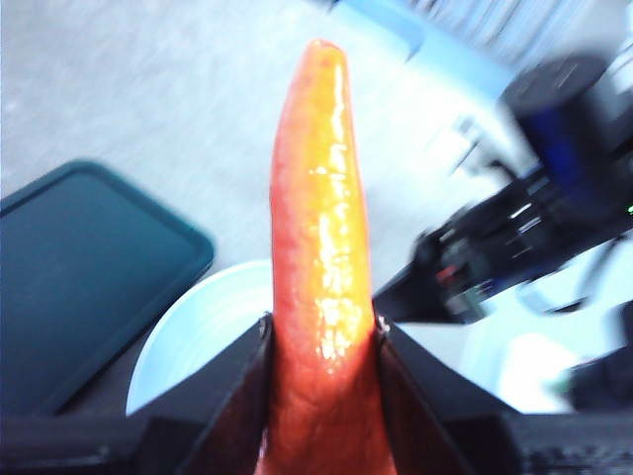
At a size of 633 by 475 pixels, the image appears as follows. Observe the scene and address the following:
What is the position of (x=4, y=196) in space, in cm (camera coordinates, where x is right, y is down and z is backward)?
(-27.2, -3.6, -38.4)

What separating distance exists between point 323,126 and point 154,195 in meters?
0.346

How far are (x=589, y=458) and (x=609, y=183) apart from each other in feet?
0.744

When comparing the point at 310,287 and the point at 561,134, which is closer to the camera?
the point at 310,287

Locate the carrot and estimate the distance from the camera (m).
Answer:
(321, 248), 0.118 m

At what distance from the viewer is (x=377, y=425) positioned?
0.373ft

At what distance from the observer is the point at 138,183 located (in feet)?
1.433

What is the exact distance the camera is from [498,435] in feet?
0.210

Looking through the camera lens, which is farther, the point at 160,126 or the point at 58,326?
the point at 160,126

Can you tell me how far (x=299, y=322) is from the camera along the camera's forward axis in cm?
11.4

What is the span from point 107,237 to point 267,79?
33.3cm

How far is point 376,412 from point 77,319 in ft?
0.977

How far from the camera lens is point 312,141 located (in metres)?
0.127

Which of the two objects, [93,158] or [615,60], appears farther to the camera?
[93,158]

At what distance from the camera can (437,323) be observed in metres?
0.323

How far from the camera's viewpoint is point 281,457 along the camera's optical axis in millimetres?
109

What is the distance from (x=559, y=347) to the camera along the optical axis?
0.482 metres

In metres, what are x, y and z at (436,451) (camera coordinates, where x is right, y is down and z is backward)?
(0.020, 0.038, -0.080)
